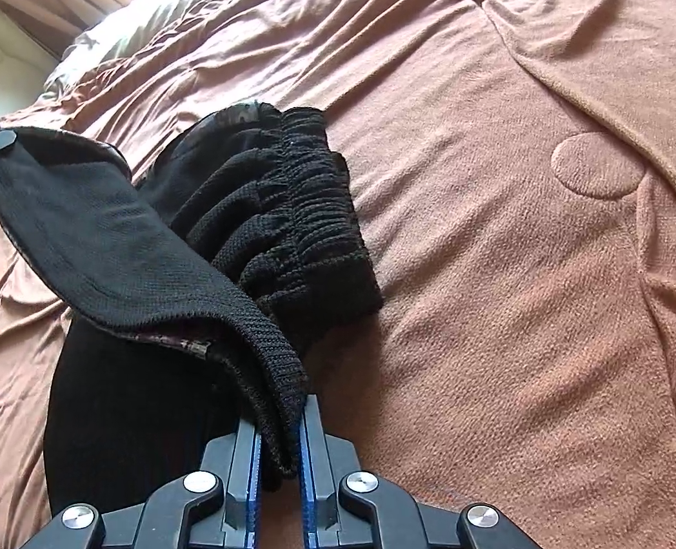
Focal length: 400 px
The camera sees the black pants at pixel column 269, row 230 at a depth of 198 millimetres.
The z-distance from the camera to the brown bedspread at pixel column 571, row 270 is 167 millimetres.
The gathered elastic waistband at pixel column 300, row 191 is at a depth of 206 millimetres.
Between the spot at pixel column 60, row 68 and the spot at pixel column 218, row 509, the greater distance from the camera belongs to the spot at pixel column 60, row 68.
